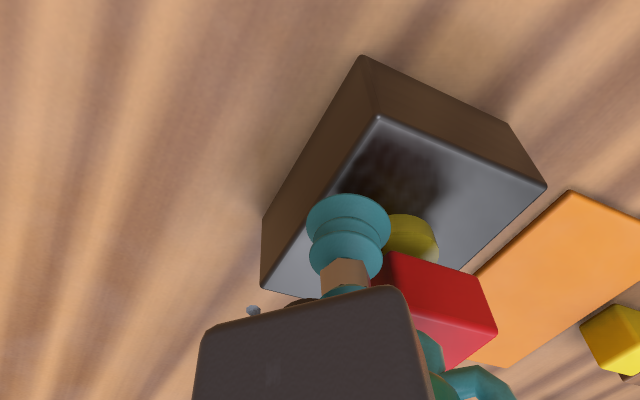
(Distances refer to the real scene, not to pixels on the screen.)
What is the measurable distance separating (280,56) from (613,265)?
20.9 centimetres

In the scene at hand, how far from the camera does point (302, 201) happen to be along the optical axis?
0.167 metres

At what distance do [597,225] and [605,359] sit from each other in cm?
10.1

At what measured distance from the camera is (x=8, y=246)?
215 mm

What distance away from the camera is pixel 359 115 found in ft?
0.467

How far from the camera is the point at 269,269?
0.178 metres

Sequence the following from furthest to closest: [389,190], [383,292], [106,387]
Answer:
1. [106,387]
2. [389,190]
3. [383,292]

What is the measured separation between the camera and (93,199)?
7.83 inches

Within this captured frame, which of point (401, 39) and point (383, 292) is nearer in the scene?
point (383, 292)

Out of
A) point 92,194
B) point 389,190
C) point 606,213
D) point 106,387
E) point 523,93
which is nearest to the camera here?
point 389,190

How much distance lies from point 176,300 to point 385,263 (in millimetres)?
155

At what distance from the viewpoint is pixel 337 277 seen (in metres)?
0.113

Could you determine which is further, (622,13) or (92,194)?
(92,194)

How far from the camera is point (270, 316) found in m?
0.068

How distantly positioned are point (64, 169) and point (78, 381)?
185mm

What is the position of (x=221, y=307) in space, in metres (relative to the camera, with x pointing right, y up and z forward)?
(-0.055, -0.060, 0.258)

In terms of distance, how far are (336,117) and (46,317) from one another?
20.5 cm

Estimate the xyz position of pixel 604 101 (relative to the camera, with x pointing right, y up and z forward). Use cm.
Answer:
(11.2, 3.9, 18.1)

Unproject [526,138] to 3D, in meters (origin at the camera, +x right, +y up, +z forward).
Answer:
(0.085, 0.025, 0.191)

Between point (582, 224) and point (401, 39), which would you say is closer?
point (401, 39)

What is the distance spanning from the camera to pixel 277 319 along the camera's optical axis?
0.067 m

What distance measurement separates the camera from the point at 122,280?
23.7cm

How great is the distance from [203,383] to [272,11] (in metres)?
0.122
